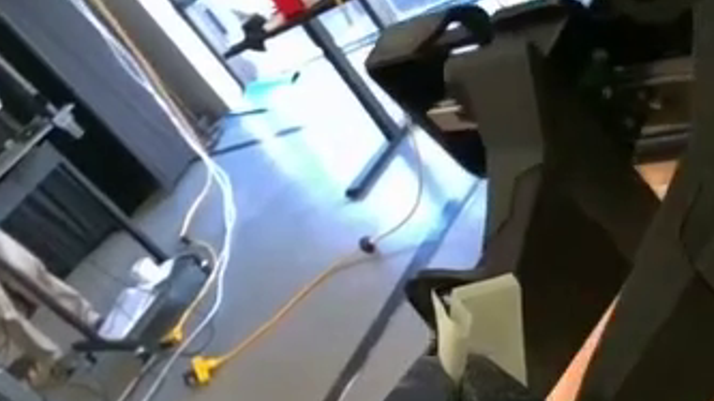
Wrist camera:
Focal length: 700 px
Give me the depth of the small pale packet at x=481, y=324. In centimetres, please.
10.6cm
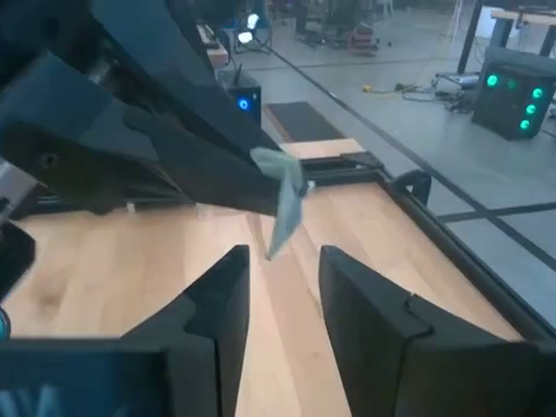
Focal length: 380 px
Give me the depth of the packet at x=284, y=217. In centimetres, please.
11.4cm
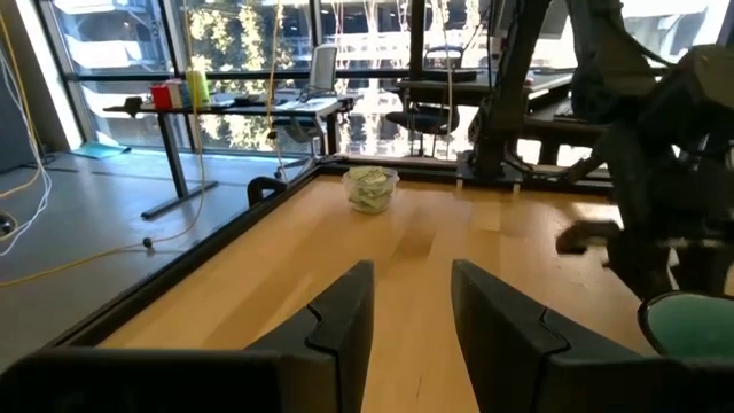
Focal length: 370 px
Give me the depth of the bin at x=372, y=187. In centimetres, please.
63.4cm
